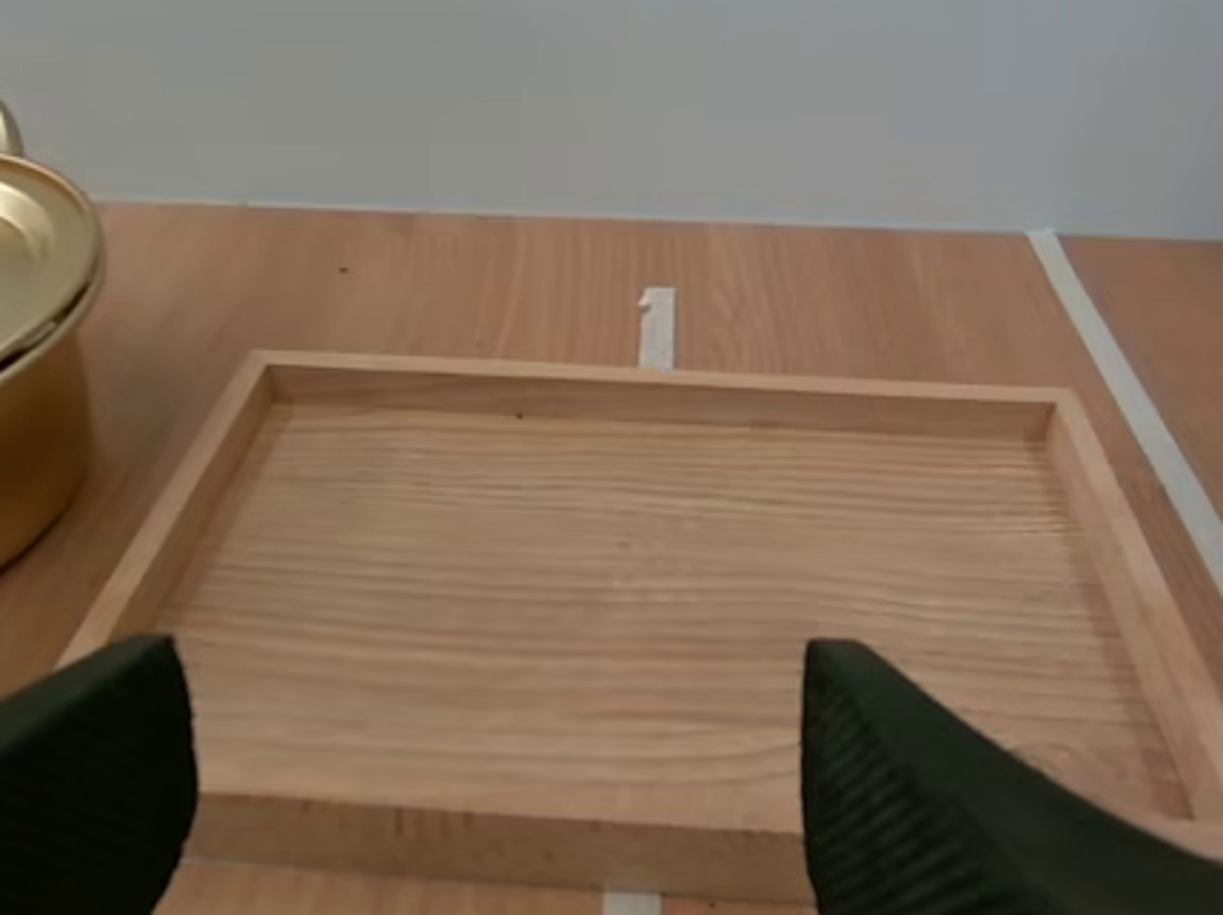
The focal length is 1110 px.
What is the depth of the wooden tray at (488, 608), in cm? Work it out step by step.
Actual size: about 25.9 cm
Edges: (94, 604), (1199, 659)
Size in the image = sqrt((1199 - 94)^2 + (659 - 604)^2) = 1106 px
Depth = focal length * actual size / size in the image = 1110 * 25.9 / 1106 = 26.0 cm
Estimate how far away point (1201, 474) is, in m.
0.343
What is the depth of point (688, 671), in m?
0.268
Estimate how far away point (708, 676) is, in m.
0.266
